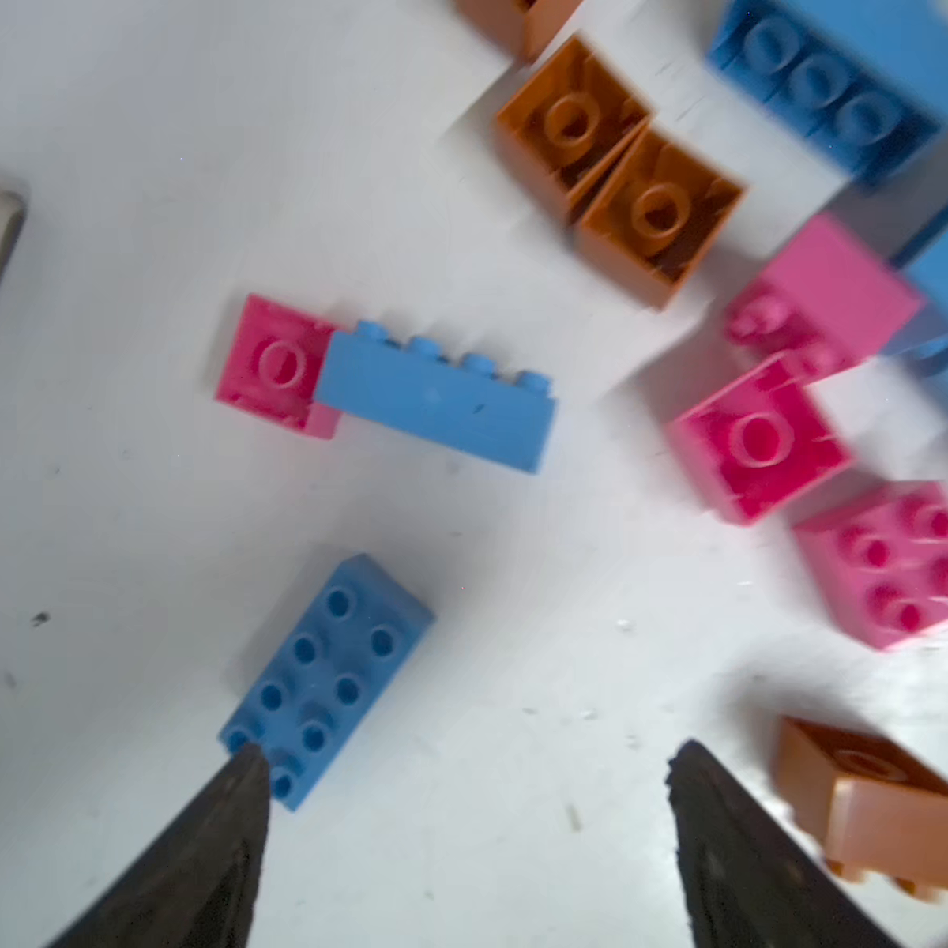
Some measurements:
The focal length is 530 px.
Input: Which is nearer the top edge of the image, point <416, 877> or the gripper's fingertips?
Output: The gripper's fingertips are nearer the top of the image than point <416, 877>.
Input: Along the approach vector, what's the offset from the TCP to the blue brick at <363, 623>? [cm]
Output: About 5.7 cm along the axis.
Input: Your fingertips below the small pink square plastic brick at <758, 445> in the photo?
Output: Yes.
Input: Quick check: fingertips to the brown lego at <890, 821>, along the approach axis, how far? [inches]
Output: Roughly 0.5 in.
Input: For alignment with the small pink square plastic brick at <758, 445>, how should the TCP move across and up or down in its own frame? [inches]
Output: The gripper should go 3.0 in to the right and 1.1 in up.
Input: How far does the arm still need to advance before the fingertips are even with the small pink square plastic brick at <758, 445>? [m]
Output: Roughly 0.065 m.
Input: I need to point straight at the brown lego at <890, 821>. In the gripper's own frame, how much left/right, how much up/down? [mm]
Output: To line the gripper up with the brown lego at <890, 821> in its own frame, it should move 98 mm to the right and 36 mm down.
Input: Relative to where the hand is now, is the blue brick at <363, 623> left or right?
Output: left
